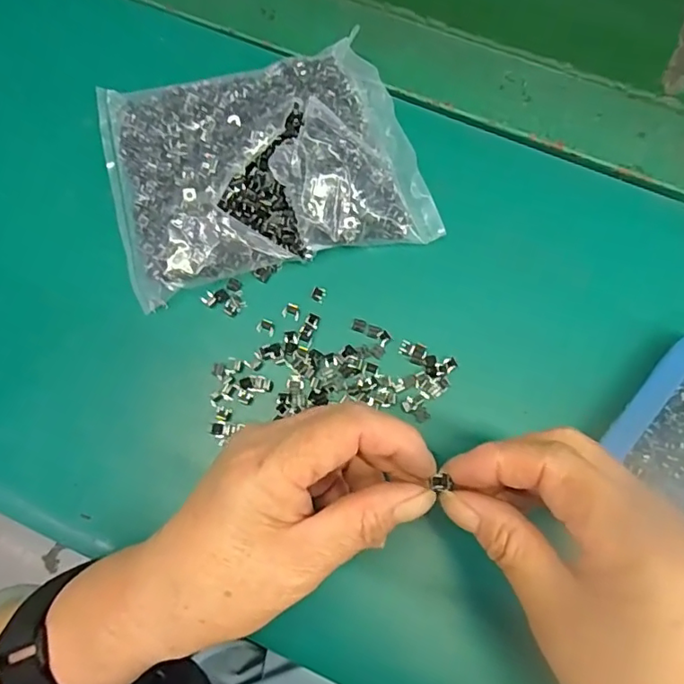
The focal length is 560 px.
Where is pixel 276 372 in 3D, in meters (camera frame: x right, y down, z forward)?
(-0.035, 0.016, 0.295)

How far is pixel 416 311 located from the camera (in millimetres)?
306

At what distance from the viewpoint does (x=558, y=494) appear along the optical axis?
0.187 m

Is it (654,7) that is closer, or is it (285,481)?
(285,481)

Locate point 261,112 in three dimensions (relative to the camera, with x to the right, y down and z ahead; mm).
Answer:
(-44, -126, 305)

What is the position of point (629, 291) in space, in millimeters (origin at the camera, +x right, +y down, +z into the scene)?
(155, -27, 300)

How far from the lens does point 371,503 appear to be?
20.8 cm

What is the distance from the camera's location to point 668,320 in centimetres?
29.4

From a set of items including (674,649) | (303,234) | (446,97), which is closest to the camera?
(674,649)

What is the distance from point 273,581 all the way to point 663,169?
297 millimetres

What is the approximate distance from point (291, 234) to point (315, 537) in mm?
163

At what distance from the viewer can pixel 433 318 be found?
30.8cm

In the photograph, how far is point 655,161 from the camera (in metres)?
0.313

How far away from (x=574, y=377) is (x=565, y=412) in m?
0.020

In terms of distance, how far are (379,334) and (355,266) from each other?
0.041 metres

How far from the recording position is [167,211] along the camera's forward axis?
302 millimetres

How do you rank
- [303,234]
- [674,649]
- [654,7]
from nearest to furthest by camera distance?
[674,649], [303,234], [654,7]

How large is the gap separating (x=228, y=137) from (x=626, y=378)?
0.820 ft

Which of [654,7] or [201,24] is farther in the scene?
[654,7]

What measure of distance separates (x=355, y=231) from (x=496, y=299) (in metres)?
0.087

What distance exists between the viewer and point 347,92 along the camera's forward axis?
31.8cm

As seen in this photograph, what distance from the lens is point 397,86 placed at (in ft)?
1.064

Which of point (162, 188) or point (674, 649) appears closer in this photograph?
point (674, 649)
